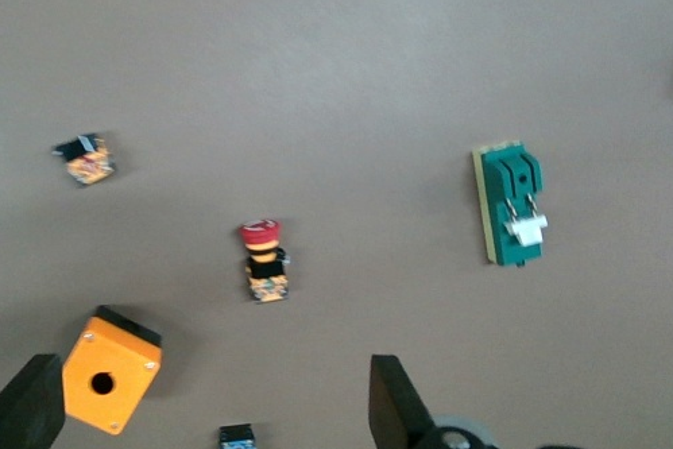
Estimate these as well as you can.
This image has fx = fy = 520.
Q: At which pixel can you see the orange cube box, and how far away, in cm? Answer "none" if you can't see it.
A: (109,371), 46 cm
